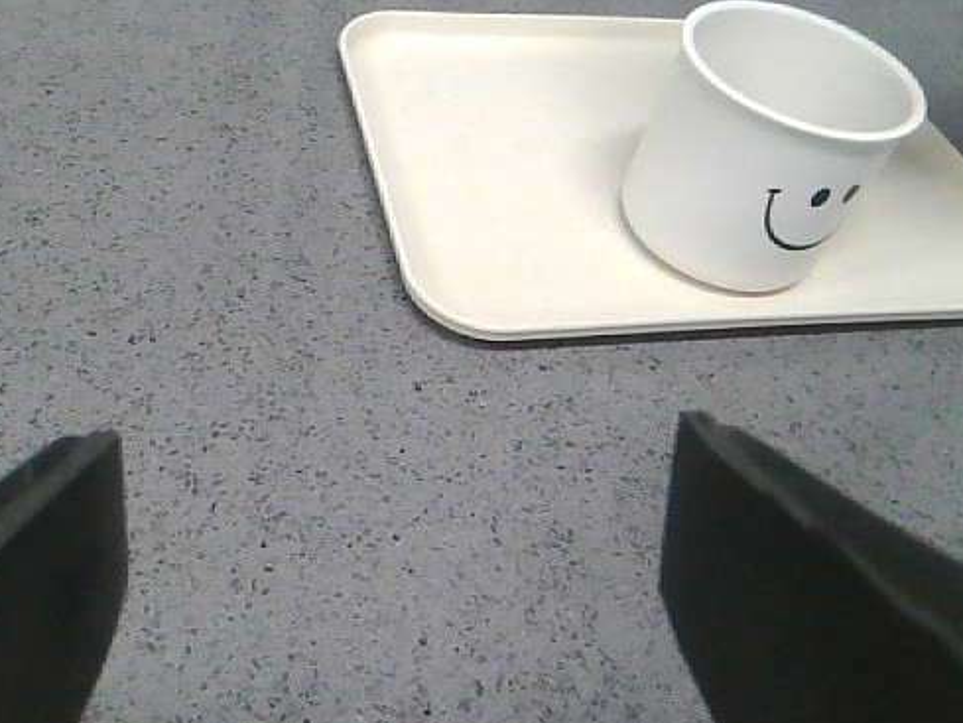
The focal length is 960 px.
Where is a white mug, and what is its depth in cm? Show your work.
Pixel: (731, 203)
Endpoints: (721, 286), (824, 17)
Apparent size = sqrt((824 - 721)^2 + (286 - 17)^2) = 288 px
Physical size: about 11.4 cm
Distance from the camera = focal length * physical size / apparent size = 960 * 11.4 / 288 = 38.0 cm
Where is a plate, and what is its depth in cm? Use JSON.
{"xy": [503, 123], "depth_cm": 46.3}
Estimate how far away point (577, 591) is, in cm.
29.6
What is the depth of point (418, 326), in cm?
36.2
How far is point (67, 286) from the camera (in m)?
0.349
